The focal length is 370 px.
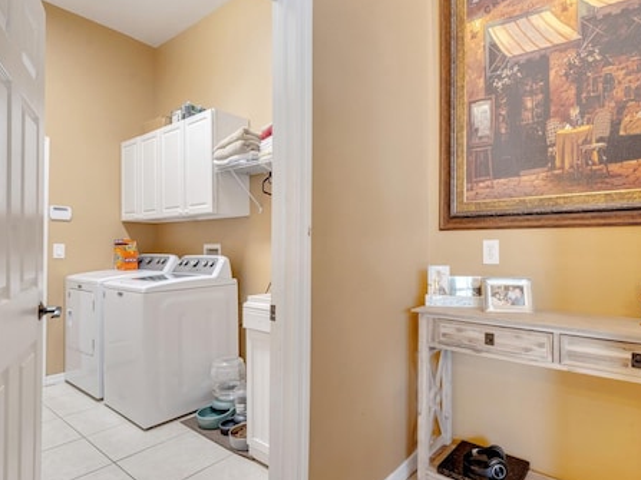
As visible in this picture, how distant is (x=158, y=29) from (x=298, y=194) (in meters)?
3.30

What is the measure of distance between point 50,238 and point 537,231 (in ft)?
12.0

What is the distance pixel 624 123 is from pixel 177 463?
274cm

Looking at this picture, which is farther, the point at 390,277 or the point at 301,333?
the point at 390,277

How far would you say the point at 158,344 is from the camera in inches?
99.1

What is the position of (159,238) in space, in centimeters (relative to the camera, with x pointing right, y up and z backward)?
(-160, 1, -397)

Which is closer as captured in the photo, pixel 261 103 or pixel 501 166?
pixel 501 166

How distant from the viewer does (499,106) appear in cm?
173

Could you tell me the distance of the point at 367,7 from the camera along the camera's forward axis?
5.29ft

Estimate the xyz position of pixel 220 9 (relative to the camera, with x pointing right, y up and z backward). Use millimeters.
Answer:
(-825, 1963, -3268)

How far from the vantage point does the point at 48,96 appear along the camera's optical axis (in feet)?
10.9

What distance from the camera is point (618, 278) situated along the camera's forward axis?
1419mm

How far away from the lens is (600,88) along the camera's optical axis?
1.45 m

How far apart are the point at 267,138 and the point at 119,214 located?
2.15 metres

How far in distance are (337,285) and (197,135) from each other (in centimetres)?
198

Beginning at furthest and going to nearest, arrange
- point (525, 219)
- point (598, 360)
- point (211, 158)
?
1. point (211, 158)
2. point (525, 219)
3. point (598, 360)

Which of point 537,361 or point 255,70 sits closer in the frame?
point 537,361

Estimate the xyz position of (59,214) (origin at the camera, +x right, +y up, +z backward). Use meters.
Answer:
(-2.17, 0.22, -3.39)

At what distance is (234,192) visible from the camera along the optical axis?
2876 millimetres

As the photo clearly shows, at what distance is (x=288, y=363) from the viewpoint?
4.26 ft

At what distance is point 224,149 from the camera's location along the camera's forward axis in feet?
8.57

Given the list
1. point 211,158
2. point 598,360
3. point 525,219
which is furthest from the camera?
point 211,158

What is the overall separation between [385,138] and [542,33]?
0.88 metres
